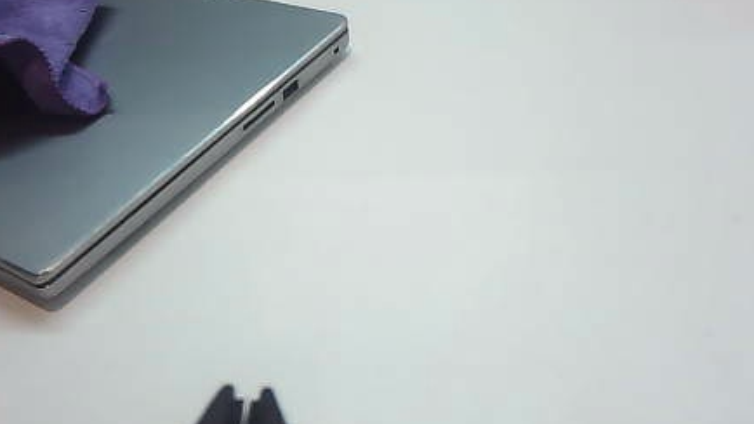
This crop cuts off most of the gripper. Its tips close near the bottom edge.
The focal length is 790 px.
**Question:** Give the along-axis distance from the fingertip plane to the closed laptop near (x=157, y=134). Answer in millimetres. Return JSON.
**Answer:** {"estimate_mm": 243}

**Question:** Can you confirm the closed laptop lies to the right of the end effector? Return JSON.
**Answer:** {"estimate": false}

